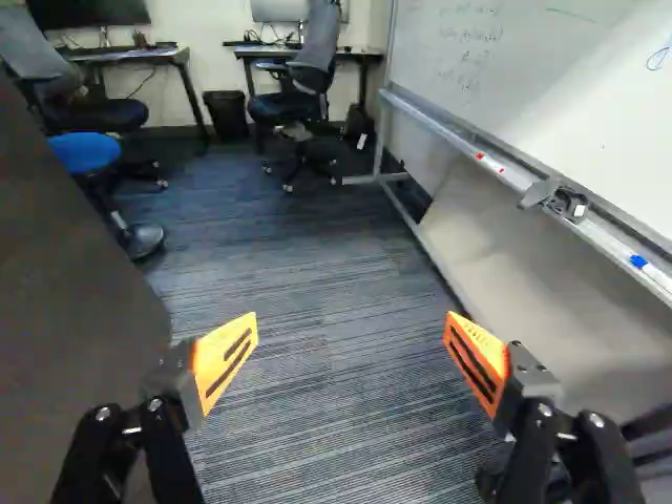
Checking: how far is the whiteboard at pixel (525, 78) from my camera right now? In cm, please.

69.1 centimeters

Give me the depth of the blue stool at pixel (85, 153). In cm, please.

96.7 centimeters

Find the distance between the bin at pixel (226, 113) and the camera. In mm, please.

2395 millimeters

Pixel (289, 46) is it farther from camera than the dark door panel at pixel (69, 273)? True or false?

True

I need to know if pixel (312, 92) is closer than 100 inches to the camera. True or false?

True

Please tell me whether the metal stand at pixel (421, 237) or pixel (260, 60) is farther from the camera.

Pixel (260, 60)

